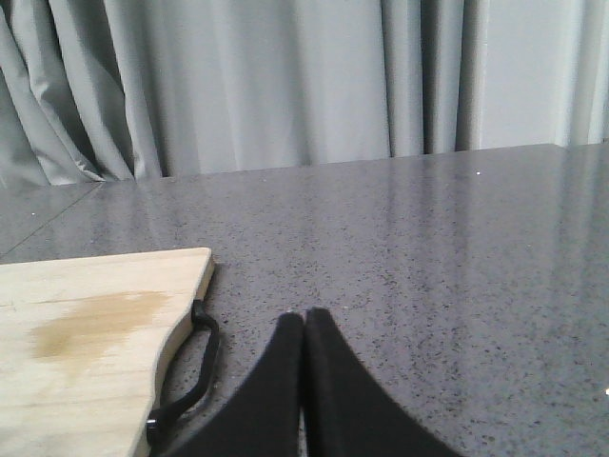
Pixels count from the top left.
camera range gap the spot at (237, 147) over the spot at (55, 393)	46.2 centimetres
the spot at (32, 72) depth from viewpoint	62.2 centimetres
the spot at (77, 269) to the spot at (32, 72) straight line	39.0 centimetres
range to the spot at (44, 320)	30.2 centimetres
the spot at (152, 240) ↔ the spot at (237, 147) distance	26.8 centimetres
depth gap the spot at (77, 269) vs the spot at (339, 409)	29.5 centimetres
the spot at (152, 240) camera depth	46.5 centimetres
